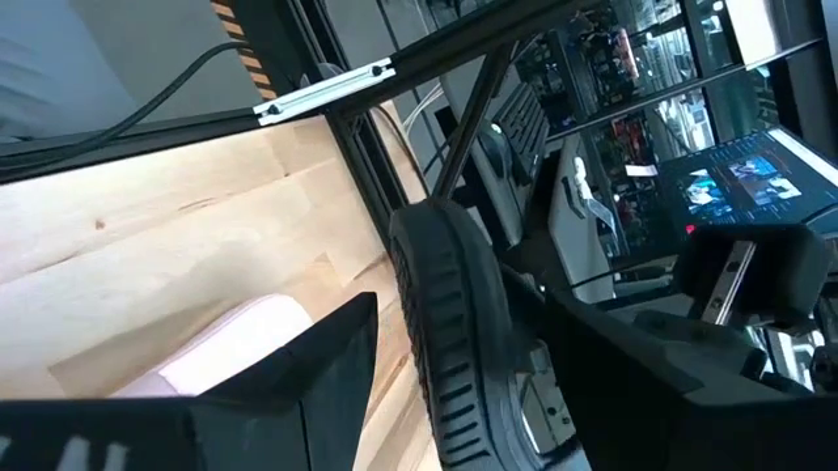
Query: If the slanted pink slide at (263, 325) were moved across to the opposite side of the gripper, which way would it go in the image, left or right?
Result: right
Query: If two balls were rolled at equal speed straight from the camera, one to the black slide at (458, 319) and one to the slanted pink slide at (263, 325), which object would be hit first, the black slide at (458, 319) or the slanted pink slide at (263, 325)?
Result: the black slide
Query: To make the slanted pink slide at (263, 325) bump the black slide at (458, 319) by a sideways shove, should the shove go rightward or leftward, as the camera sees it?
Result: rightward
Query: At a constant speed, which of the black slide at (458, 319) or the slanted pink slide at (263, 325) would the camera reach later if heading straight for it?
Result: the slanted pink slide
